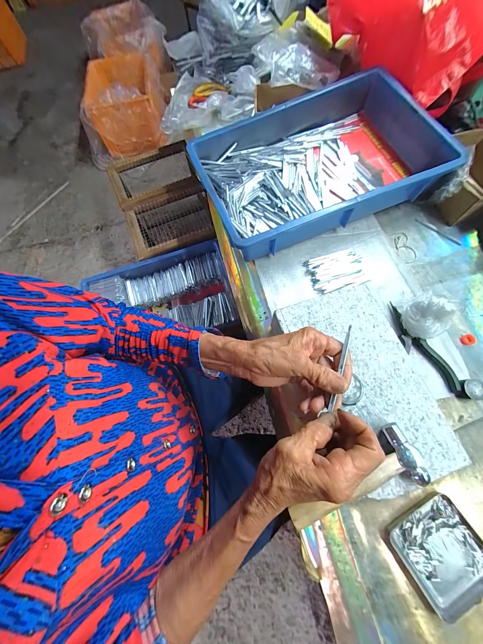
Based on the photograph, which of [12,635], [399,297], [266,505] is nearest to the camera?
[12,635]

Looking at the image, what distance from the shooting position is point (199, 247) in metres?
0.73

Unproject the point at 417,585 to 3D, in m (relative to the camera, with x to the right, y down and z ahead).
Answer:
(0.215, 0.322, 0.289)

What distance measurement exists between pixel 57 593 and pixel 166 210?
3.905 feet

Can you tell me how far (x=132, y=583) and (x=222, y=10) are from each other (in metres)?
1.01

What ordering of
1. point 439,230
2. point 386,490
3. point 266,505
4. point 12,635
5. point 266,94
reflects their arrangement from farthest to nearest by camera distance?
1. point 266,94
2. point 439,230
3. point 386,490
4. point 266,505
5. point 12,635

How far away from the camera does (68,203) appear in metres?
1.43

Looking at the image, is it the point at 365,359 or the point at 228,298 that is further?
the point at 228,298

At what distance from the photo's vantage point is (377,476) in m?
0.25

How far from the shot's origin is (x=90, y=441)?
7.37 inches

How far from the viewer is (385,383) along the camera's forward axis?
0.30 m

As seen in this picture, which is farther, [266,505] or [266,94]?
[266,94]

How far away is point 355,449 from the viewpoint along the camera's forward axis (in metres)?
0.19

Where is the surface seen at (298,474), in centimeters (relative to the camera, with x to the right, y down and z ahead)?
(4.6, 12.1, 18.9)

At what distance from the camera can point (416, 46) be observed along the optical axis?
17.17 inches

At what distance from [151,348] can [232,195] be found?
0.35m

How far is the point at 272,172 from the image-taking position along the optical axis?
0.50m

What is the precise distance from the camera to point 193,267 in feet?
2.39

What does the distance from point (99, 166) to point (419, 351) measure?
1.93 metres

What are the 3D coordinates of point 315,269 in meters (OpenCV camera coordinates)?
(0.136, -0.096, 0.437)

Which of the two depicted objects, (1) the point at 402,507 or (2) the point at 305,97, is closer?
(1) the point at 402,507

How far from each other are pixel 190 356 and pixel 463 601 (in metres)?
0.43

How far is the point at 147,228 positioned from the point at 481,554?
1.21 m
